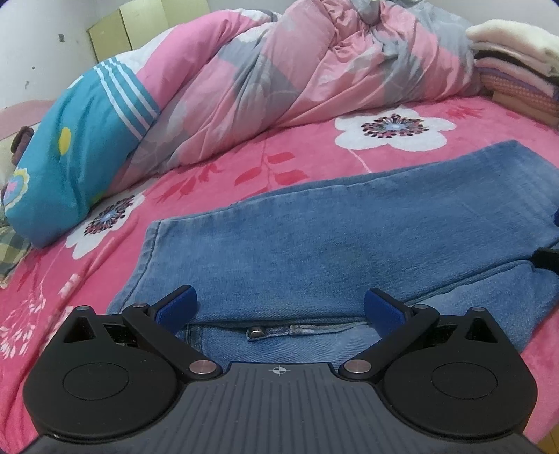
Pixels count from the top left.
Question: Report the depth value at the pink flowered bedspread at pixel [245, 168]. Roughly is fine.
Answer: 431 millimetres

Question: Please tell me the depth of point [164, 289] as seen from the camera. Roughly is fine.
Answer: 173 millimetres

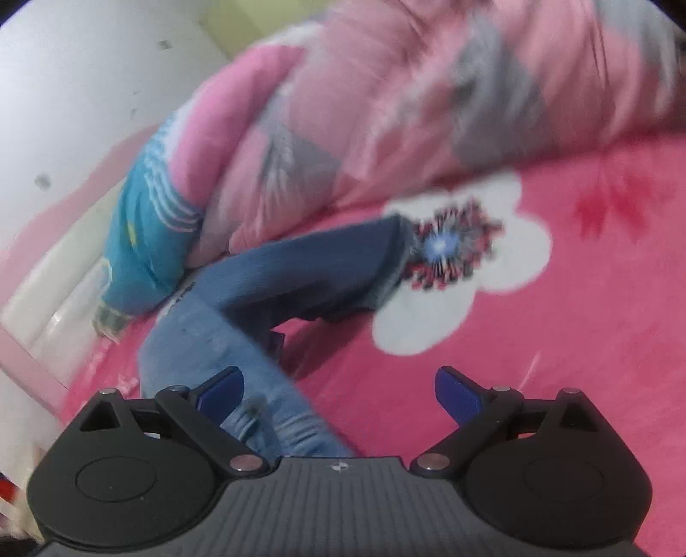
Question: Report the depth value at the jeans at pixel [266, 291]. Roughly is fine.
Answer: 226 millimetres

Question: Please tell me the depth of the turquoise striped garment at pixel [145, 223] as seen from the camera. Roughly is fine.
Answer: 580 millimetres

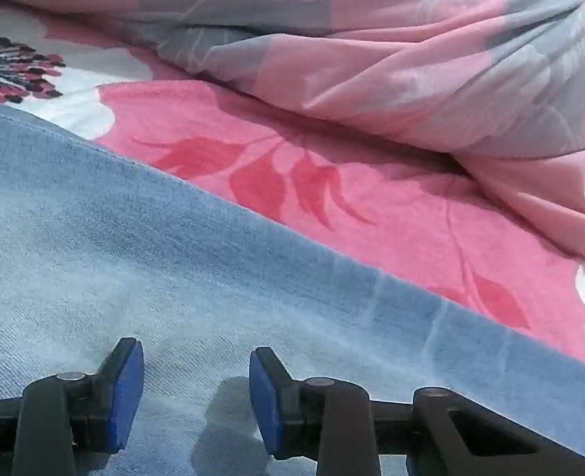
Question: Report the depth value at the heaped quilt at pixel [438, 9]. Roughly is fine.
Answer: 344 millimetres

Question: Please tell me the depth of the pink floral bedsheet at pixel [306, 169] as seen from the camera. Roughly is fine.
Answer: 327 millimetres

